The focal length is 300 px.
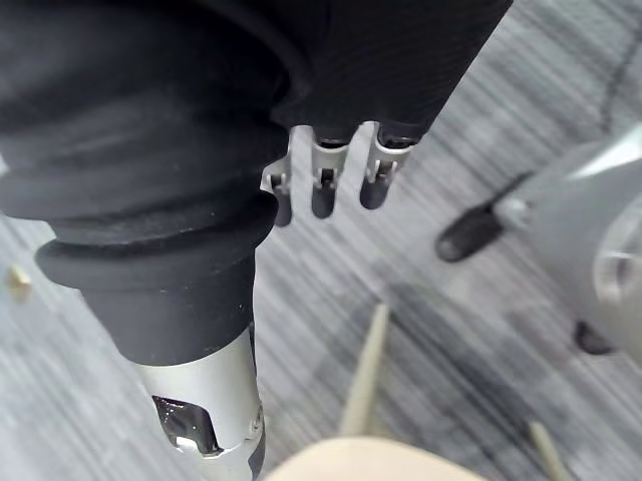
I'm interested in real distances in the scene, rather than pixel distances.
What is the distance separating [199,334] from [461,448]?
734 millimetres

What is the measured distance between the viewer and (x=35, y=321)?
1.098m

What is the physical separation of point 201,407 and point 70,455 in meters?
1.573

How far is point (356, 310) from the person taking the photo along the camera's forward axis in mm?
642

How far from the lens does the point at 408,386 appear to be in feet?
2.051

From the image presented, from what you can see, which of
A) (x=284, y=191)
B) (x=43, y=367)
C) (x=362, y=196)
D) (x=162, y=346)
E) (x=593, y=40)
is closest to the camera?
(x=162, y=346)

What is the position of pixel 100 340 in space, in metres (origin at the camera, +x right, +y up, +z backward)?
(-0.672, -0.278, -0.959)

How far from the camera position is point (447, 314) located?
0.585 m

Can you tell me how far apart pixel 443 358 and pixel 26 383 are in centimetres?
154.6

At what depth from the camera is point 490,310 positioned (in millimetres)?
562

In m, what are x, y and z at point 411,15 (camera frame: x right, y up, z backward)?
(0.015, 0.036, -0.046)

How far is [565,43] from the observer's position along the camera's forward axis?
0.488 m

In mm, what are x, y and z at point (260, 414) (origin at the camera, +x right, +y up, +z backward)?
(-14, -44, -82)

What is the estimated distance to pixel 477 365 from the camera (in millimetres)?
579

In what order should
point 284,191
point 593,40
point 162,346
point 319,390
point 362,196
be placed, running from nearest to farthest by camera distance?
point 162,346 < point 284,191 < point 362,196 < point 593,40 < point 319,390

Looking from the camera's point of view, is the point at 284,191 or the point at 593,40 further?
the point at 593,40

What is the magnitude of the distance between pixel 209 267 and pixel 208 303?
0.45 inches

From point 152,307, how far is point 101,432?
134.7 cm

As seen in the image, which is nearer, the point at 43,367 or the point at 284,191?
the point at 284,191

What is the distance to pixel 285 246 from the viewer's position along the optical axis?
2.232 feet

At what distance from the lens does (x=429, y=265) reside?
0.585 meters

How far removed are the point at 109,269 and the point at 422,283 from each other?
60.3 cm

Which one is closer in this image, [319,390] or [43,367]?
[319,390]
